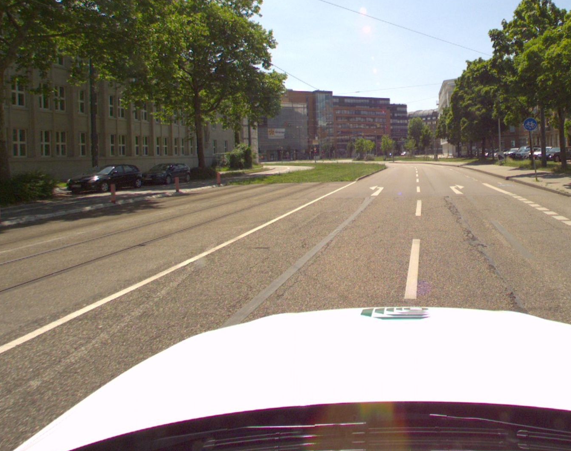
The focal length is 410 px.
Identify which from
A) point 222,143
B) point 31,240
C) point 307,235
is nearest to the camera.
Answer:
point 307,235

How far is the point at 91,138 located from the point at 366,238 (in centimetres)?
3757

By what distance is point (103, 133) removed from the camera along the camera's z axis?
40.2 metres

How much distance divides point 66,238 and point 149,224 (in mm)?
1782

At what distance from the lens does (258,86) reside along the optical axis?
3481 centimetres

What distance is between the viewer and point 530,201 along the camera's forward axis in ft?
35.5

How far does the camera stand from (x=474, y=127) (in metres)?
41.2

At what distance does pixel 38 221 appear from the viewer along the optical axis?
13123 mm

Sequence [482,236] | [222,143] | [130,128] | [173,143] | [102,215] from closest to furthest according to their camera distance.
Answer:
[482,236]
[102,215]
[130,128]
[173,143]
[222,143]

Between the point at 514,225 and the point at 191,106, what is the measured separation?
1551 inches

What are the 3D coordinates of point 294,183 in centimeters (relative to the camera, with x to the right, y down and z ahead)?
(60, -227, 2318)

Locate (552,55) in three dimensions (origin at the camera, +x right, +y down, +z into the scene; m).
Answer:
(10.60, -6.59, 13.84)

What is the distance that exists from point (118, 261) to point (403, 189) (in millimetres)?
12416

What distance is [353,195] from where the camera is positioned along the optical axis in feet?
49.1

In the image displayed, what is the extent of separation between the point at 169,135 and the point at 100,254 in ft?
144

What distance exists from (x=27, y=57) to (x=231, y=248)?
74.0ft

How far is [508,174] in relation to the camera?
22.5 meters

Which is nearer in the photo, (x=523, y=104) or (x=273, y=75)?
(x=523, y=104)

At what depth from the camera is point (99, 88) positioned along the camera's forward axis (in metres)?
39.6

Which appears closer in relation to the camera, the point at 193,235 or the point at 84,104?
the point at 193,235

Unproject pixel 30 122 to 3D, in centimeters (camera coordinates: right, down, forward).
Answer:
(-1741, -753, 3392)

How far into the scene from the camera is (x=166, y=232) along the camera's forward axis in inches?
371

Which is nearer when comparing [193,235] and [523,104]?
[193,235]
